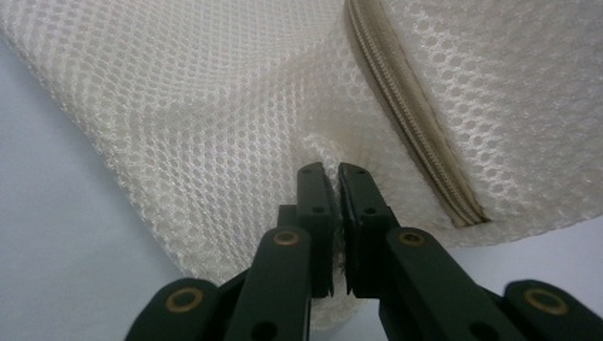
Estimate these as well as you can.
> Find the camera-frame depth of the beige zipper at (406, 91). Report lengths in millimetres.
around 93 millimetres
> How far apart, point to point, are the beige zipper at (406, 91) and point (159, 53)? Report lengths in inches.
around 4.3 inches
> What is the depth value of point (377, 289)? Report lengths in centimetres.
around 7.8 centimetres
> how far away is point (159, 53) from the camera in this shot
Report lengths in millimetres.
around 138 millimetres
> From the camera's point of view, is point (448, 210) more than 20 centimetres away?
no
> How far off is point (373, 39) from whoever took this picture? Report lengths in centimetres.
around 9.1 centimetres
